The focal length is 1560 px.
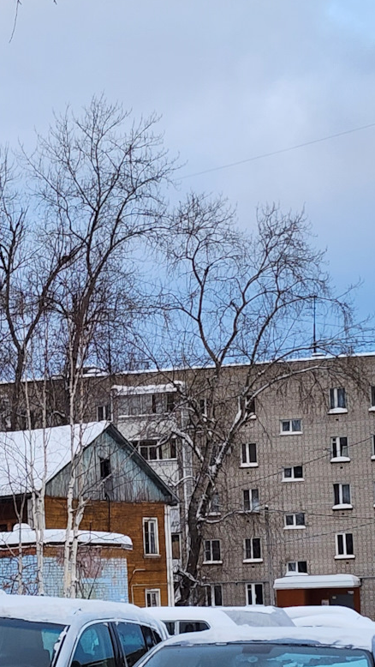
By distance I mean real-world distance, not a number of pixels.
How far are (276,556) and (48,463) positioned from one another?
31.9m

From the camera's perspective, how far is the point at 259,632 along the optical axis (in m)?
8.45

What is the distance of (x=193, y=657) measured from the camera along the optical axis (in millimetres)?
8218

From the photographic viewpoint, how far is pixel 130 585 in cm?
5206

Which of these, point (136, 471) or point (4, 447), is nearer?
point (4, 447)

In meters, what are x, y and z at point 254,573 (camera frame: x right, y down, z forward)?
(3.24, 11.55, 74.52)

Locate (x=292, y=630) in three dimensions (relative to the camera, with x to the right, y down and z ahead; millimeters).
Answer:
(572, 1614, 8418)

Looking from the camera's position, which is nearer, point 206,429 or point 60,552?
point 60,552

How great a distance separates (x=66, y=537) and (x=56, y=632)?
28342 millimetres

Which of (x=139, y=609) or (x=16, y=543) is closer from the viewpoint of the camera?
(x=139, y=609)

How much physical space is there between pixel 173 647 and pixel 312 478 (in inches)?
2683

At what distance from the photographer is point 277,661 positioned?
26.4 ft

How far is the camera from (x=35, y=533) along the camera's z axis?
1524 inches

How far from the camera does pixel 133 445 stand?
53.2 metres

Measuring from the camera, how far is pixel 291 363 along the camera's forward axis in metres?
52.0

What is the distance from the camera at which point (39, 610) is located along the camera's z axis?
11259mm

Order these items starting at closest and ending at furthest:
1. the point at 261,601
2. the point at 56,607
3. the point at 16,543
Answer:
the point at 56,607
the point at 16,543
the point at 261,601

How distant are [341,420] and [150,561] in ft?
81.0

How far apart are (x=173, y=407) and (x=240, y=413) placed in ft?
8.89

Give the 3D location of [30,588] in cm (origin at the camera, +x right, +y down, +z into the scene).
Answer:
(-397, 645, 3901)

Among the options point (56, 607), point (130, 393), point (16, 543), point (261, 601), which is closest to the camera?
point (56, 607)

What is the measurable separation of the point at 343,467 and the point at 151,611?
56211 millimetres

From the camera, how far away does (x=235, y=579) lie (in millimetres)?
74092
